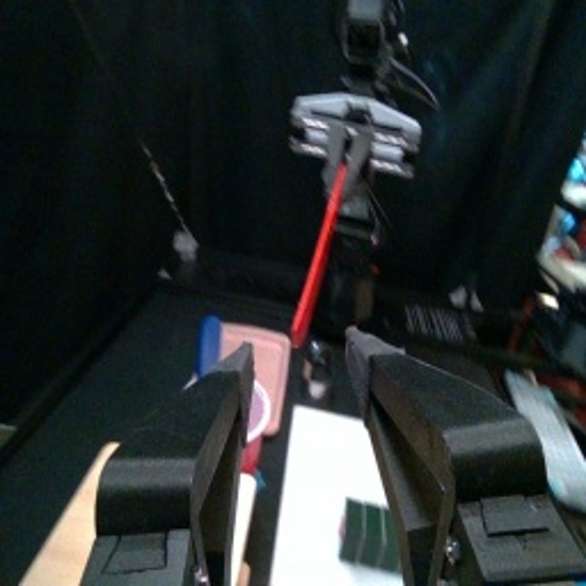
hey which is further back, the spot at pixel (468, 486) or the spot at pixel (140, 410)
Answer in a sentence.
That would be the spot at pixel (140, 410).

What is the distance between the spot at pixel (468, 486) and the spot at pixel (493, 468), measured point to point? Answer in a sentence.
The distance is about 0.5 cm.

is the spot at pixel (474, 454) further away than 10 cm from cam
no

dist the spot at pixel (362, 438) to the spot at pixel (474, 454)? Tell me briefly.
Just about 47.4 cm.

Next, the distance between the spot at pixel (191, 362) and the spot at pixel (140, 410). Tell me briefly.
Roughly 10.9 cm in a straight line.

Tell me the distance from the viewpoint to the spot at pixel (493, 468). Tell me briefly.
6.2 cm or so.

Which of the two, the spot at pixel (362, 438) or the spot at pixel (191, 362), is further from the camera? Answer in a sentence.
The spot at pixel (191, 362), it's more distant.

